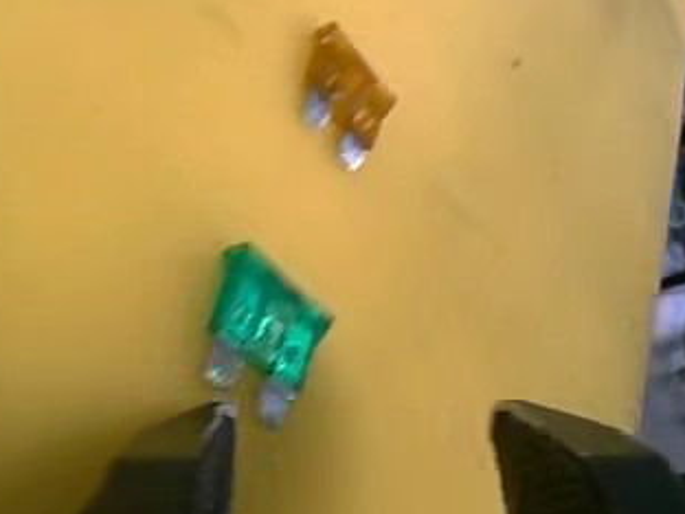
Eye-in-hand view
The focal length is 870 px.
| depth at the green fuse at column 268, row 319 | 11.5cm |
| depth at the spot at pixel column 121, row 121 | 10.5cm |
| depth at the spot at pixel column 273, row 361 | 11.3cm |
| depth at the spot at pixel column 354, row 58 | 15.1cm |
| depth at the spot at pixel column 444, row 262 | 16.3cm |
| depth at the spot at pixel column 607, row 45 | 30.4cm |
